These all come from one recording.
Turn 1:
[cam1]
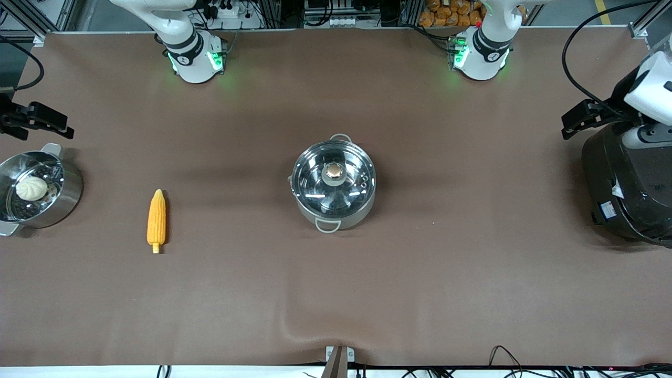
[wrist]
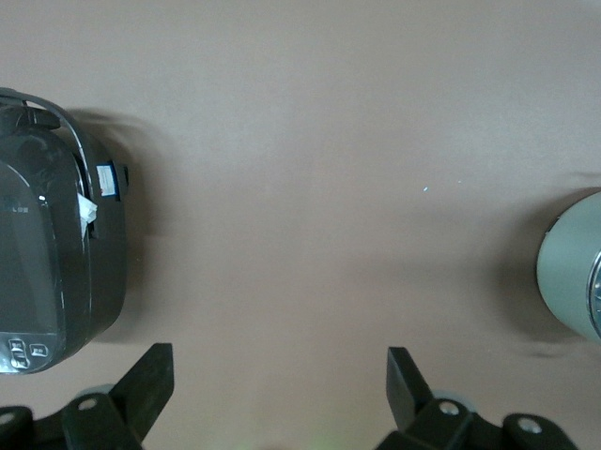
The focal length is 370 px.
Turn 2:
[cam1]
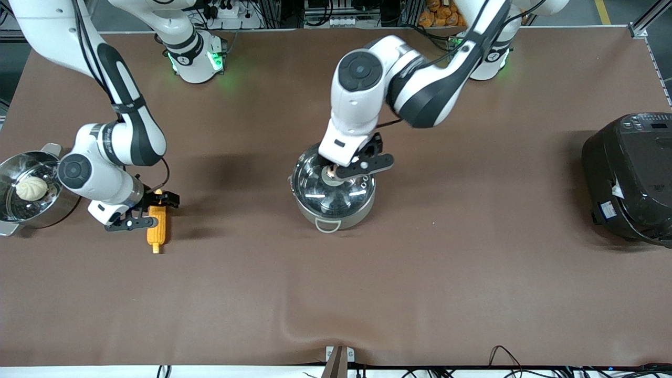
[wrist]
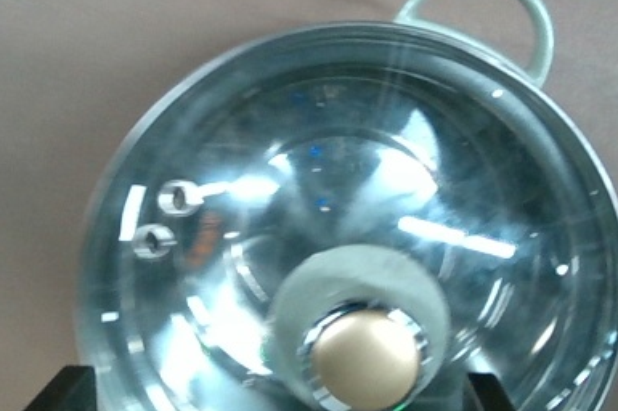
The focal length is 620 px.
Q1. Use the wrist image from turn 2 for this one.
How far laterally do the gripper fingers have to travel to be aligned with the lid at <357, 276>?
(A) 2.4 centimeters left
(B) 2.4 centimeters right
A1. B

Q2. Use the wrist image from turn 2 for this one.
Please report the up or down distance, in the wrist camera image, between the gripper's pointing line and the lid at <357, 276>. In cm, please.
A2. 1.9 centimeters up

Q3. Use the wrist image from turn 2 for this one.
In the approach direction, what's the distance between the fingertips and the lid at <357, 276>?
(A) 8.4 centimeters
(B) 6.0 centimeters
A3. B

